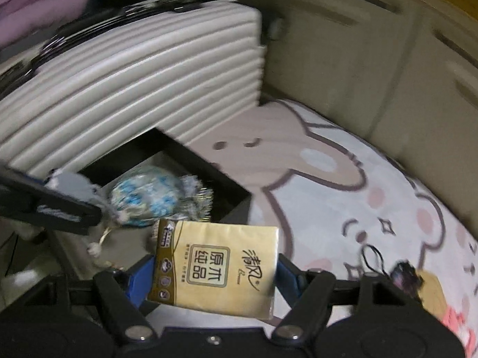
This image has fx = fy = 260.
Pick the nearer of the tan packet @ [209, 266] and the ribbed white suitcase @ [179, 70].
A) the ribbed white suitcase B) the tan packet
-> B
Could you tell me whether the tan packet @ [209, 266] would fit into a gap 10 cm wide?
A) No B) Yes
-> B
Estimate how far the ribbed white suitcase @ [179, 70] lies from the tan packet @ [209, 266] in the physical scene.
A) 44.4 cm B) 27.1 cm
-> B
